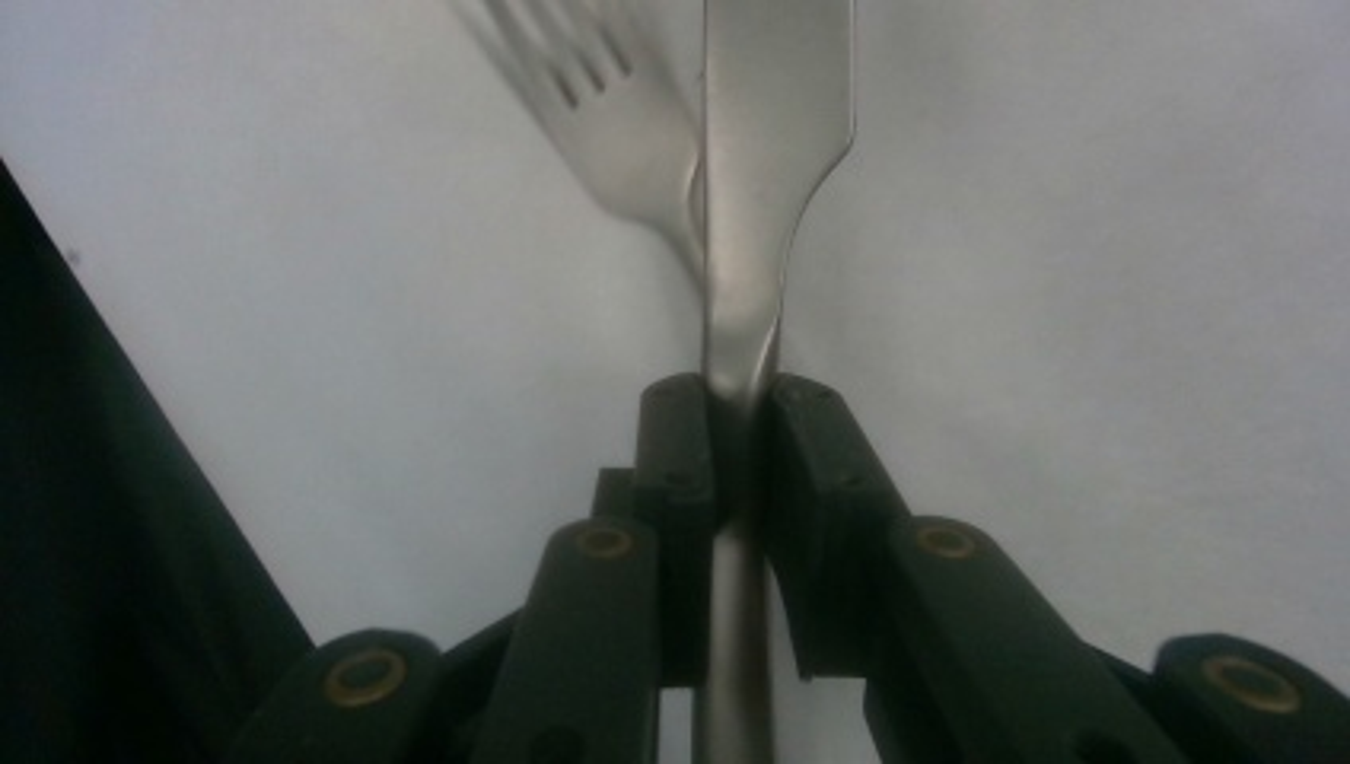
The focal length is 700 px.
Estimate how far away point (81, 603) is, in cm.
14.4
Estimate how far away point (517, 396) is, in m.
0.135
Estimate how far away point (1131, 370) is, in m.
0.123
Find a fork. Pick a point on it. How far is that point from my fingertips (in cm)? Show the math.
Where the fingertips would meet: pixel (728, 422), depth ≈ 11.2 cm
Fork: pixel (584, 68), depth ≈ 13.5 cm
Forward = object depth - fingertip depth = 13.5 - 11.2 = 2.3 cm
Right of the fingertips ≈ -2.6 cm
Down from the fingertips ≈ -6.8 cm
Total distance = sqrt(forward^2 + right^2 + down^2) = sqrt(2.3^2 + (-2.6)^2 + (-6.8)^2) = 7.6 cm
